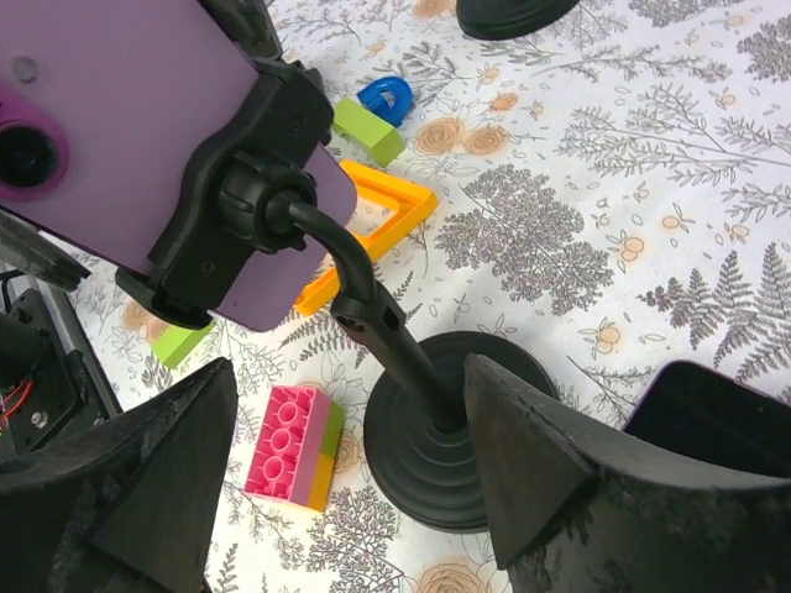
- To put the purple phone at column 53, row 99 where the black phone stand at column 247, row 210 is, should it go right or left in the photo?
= right
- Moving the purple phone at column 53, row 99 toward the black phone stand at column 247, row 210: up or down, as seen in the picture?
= down
